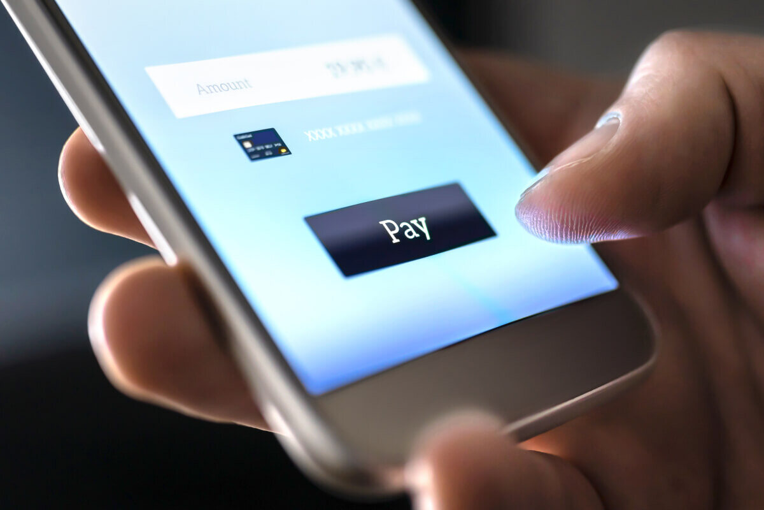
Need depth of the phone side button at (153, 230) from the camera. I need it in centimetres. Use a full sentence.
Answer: From the lens, the phone side button at (153, 230) is about 20.1 centimetres away.
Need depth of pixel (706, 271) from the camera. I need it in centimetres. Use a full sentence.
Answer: From the lens, pixel (706, 271) is about 26.1 centimetres away.
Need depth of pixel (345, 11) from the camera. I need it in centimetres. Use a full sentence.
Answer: From the lens, pixel (345, 11) is about 24.5 centimetres away.
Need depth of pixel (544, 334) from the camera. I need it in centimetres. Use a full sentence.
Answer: From the lens, pixel (544, 334) is about 21.3 centimetres away.
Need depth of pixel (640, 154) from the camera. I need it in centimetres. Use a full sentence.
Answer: From the lens, pixel (640, 154) is about 21.1 centimetres away.
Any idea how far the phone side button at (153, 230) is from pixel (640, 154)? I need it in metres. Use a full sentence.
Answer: A string stretched from the phone side button at (153, 230) to pixel (640, 154) would measure 0.102 metres.
